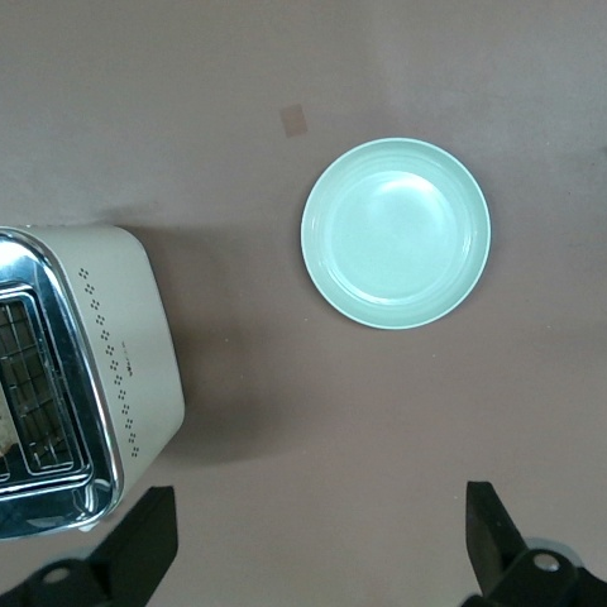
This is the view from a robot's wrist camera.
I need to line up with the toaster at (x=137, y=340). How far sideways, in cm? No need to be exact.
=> Left: 19 cm.
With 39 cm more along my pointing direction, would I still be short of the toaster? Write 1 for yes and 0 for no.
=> 0
